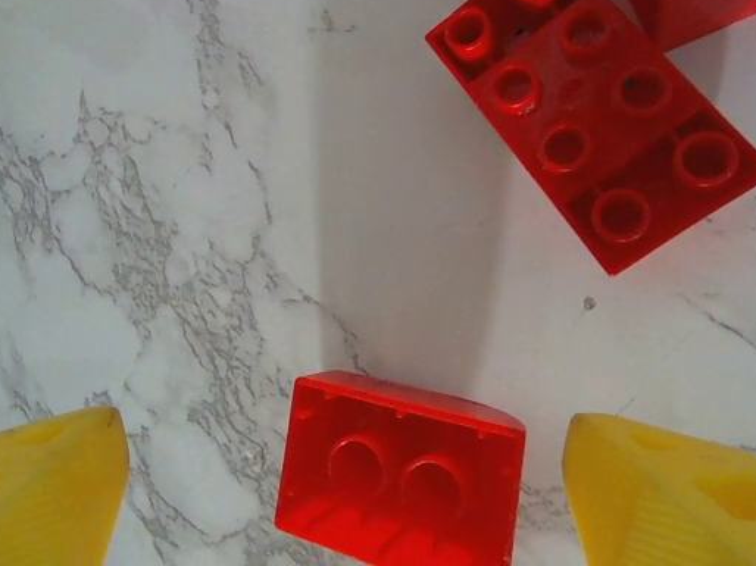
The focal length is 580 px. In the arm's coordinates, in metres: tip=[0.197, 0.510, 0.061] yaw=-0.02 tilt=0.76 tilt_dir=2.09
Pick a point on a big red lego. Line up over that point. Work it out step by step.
Big red lego: pixel (600, 133)
Spot straight below the gripper: (399, 422)
Error right in the image ≈ 0.041 m
Error up in the image ≈ 0.053 m
Image right, in the arm's axes = (cos(yaw), sin(yaw)) = (cos(-0.02), sin(-0.02)) = (1.000, -0.020)
Image up, in the arm's axes = (-sin(yaw), cos(yaw)) = (0.020, 1.000)
Move = error right * image right + error up * image up = 0.041 * (1.000, -0.020) + 0.053 * (0.020, 1.000) = (0.042, 0.052) m
Goal = tip + move = (0.197, 0.510) + (0.042, 0.052) = (0.239, 0.562) m
Length of the move = sqrt(0.042^2 + 0.052^2) = 0.067 m
Lined up to begin with (within 0.02 m)? 0.067 >= 0.02, so no
